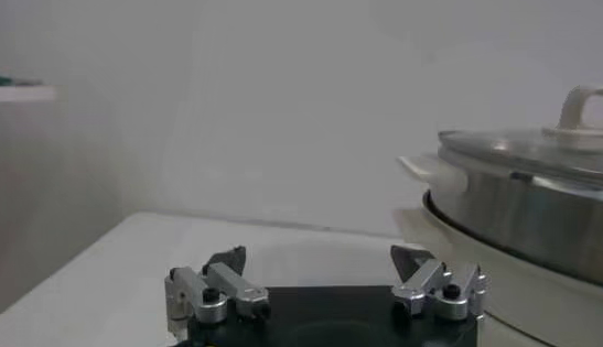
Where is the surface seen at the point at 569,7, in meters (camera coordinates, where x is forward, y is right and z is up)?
(0.589, 0.443, 0.275)

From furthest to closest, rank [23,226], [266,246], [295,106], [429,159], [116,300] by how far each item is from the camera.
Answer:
[23,226], [295,106], [266,246], [116,300], [429,159]

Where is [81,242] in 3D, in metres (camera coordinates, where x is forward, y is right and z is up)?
(0.685, -0.419, -0.132)

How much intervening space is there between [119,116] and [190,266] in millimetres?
315

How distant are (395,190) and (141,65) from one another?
496 millimetres

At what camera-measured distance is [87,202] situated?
66.8 cm

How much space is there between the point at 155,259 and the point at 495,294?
0.42m

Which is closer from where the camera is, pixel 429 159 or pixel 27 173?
pixel 429 159

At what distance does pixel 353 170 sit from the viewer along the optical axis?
0.65m

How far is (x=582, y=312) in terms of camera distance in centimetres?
24.2

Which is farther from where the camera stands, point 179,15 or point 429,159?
point 179,15

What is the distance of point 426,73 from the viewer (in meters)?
0.61

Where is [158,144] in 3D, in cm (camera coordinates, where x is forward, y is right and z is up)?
(64.5, -25.6, 5.1)

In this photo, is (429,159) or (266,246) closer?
(429,159)

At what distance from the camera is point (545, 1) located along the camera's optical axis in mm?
587

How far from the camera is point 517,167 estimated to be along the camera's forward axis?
267mm

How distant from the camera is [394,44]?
603 mm

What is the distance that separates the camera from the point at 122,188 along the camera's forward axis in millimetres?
662

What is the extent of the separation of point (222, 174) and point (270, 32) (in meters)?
0.26

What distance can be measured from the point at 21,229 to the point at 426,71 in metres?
0.80

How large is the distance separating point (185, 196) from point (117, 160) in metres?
0.14

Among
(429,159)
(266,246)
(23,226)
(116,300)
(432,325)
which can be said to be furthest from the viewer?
(23,226)

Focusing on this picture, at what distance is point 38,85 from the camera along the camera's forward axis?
1.610ft
